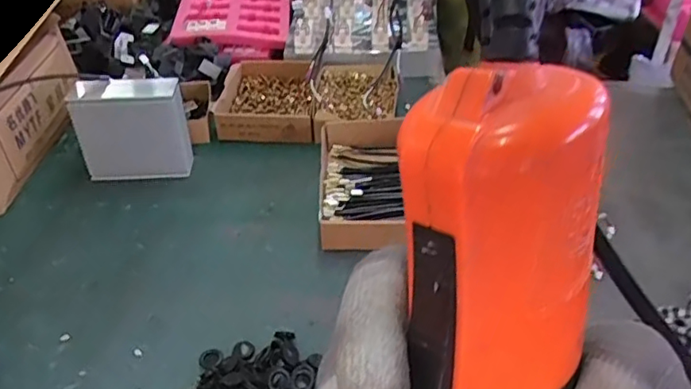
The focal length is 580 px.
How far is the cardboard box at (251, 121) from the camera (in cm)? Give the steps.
Opposite edges: (212, 108), (310, 108)
Real span ≈ 18.5 cm
Span in pixels = 310 - 212 = 98 px
Depth = focal length · real span / span in pixels = 580 · 18.5 / 98 = 109.5 cm
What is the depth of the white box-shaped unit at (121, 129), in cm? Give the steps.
Opposite edges: (74, 129), (188, 129)
Real span ≈ 18.3 cm
Span in pixels = 188 - 74 = 114 px
Depth = focal length · real span / span in pixels = 580 · 18.3 / 114 = 93.1 cm
